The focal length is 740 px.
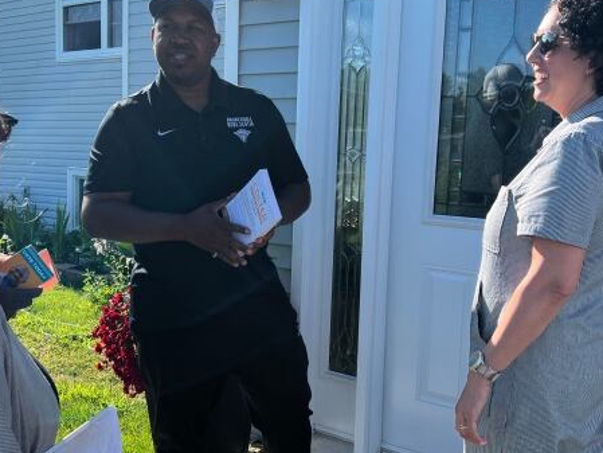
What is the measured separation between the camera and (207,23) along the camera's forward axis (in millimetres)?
2367

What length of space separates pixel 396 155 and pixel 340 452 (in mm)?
1342

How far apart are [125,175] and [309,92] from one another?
1191 mm

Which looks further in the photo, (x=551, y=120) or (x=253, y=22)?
(x=253, y=22)

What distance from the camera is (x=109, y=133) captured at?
2.32m

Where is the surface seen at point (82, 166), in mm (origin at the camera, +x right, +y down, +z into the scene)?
(-2951, -813, 9983)

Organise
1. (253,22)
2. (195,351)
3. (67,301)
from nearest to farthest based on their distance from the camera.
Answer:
(195,351) → (253,22) → (67,301)

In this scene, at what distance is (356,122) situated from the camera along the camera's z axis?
3.25 m

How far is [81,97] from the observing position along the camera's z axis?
9942mm

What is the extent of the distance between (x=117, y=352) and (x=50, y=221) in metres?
7.61

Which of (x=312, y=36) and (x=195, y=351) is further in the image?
(x=312, y=36)

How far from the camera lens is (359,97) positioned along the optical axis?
10.6 ft

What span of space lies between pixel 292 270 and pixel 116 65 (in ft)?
22.3

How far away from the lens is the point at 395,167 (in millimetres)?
3137

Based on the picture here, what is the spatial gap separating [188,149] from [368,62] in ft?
3.77

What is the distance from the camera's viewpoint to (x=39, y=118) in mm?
10490

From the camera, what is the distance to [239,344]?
2389mm

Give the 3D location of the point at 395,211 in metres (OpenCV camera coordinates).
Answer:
(0.40, -0.06, 3.16)

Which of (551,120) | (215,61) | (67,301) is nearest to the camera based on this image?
(551,120)

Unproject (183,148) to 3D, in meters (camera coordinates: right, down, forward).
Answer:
(-0.38, -0.25, 2.35)

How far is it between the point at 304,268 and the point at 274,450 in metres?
0.99

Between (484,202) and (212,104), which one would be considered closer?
(212,104)

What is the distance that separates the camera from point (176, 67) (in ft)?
7.70
